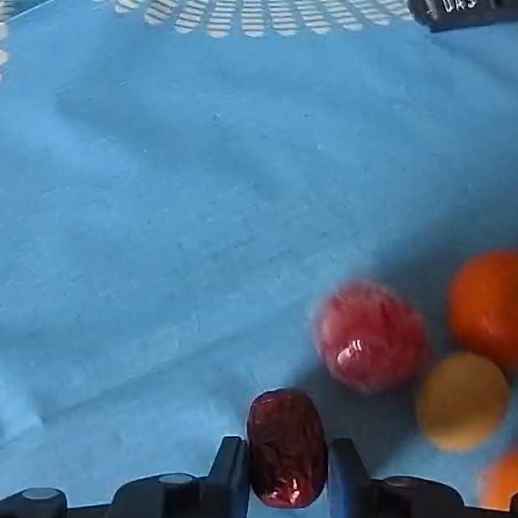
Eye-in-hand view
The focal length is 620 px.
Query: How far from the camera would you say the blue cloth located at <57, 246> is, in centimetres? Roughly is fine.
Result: roughly 21 cm
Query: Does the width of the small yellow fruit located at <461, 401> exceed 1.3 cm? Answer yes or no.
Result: yes
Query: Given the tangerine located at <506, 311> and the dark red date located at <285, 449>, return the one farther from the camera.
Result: the tangerine
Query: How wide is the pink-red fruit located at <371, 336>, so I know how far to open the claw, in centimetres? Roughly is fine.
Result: roughly 3 cm
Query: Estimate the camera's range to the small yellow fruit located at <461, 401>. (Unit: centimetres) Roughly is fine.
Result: roughly 16 cm
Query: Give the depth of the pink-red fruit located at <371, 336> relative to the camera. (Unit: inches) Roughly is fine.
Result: roughly 7 in
